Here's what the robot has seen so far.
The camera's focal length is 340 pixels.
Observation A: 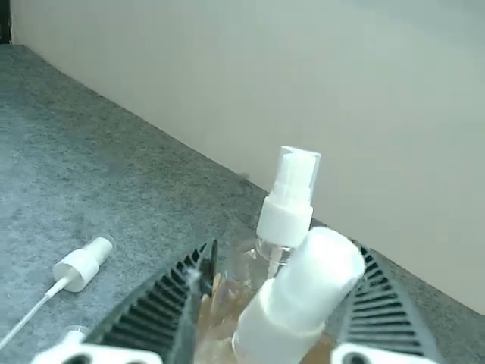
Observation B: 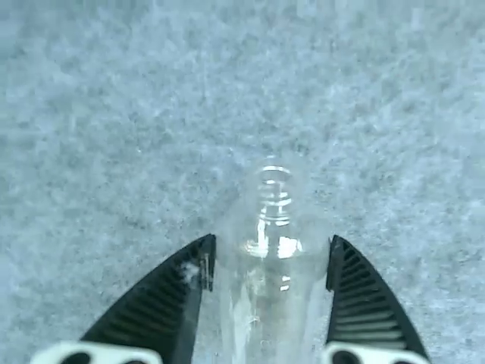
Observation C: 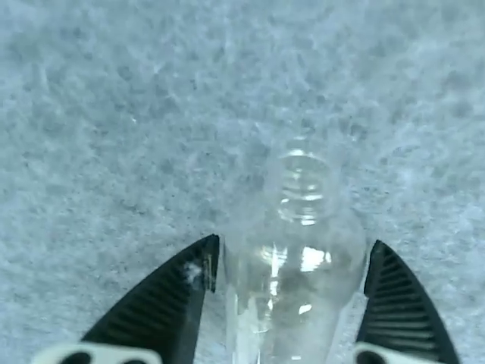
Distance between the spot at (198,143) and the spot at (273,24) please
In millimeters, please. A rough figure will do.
41 mm.

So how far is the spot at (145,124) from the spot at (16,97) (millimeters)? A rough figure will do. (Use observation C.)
42 mm.

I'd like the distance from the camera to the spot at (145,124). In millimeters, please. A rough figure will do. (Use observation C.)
107 mm.

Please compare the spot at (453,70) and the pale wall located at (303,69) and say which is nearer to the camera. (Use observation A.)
The spot at (453,70).

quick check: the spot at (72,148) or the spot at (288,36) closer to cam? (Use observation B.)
The spot at (288,36).

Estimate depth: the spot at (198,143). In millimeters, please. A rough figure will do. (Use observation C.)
108 mm.

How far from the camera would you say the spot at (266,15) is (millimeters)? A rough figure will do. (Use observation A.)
333 mm.

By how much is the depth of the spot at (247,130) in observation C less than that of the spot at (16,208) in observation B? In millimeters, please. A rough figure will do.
57 mm.

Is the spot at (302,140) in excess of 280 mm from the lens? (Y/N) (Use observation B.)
N.

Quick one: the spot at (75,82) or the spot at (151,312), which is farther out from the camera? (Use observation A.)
The spot at (75,82).

